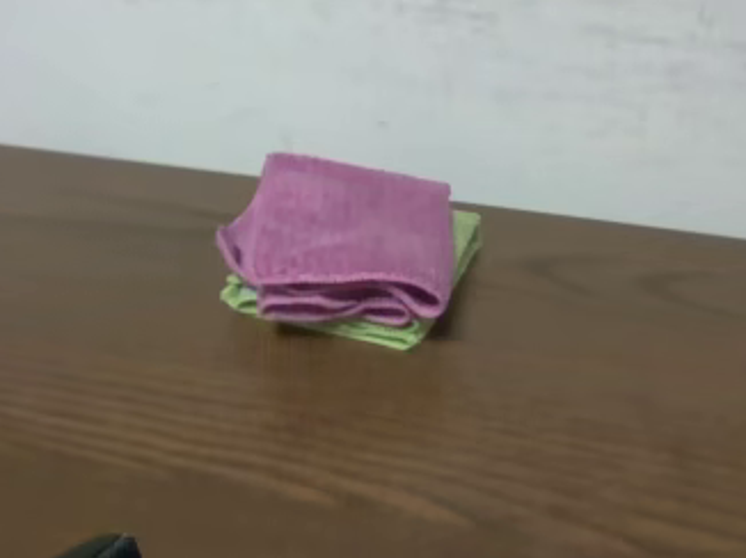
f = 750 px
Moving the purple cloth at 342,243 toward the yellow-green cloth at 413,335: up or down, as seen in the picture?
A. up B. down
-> B.
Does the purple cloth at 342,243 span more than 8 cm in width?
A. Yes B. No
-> A.
